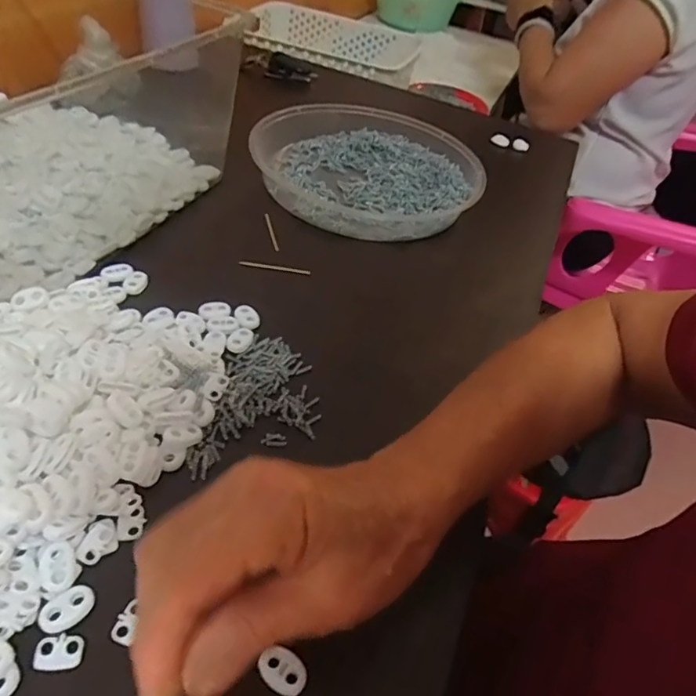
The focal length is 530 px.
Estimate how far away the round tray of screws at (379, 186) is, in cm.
56.3
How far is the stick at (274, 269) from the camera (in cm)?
43.9
